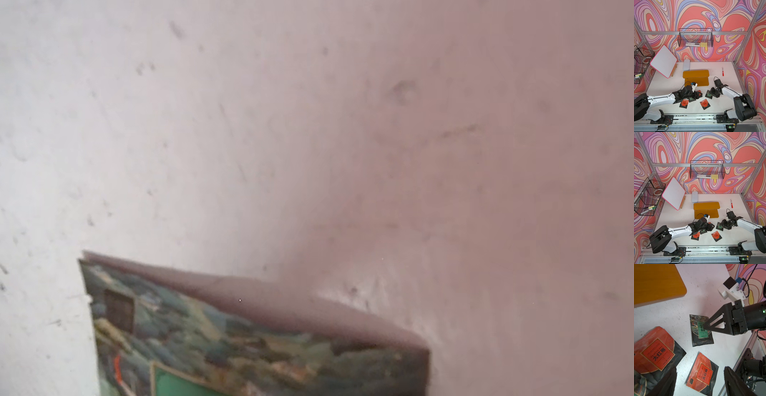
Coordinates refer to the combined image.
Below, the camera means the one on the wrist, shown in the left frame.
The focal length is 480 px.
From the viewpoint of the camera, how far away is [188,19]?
78mm

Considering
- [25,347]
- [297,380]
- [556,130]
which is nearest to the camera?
[556,130]

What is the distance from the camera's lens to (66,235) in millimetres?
104

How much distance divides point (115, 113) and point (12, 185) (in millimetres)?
38

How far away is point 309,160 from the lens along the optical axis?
0.078m

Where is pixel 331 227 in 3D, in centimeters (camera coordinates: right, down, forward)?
(0.2, 0.5, 8.0)

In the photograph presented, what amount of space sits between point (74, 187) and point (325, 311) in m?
0.058

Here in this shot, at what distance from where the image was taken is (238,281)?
0.091 meters

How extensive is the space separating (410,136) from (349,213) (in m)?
0.015

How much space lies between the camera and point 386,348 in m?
0.082

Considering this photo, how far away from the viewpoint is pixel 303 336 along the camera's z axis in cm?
8.6

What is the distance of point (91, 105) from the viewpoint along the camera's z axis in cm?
8.9

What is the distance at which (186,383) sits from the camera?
0.100 metres

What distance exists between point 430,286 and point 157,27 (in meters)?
0.059

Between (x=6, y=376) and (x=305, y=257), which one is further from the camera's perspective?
(x=6, y=376)

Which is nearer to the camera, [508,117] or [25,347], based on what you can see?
[508,117]

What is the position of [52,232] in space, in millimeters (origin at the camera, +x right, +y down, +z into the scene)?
(-60, 7, 105)

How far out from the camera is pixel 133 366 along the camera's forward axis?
0.346ft

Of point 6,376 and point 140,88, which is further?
point 6,376

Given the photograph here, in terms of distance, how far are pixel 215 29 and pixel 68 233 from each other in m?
0.057

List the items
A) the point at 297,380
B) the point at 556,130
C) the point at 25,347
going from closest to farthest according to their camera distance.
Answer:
the point at 556,130
the point at 297,380
the point at 25,347

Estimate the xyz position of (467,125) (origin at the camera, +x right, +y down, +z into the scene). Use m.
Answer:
(0.020, -0.009, 0.068)

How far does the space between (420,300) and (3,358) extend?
124mm
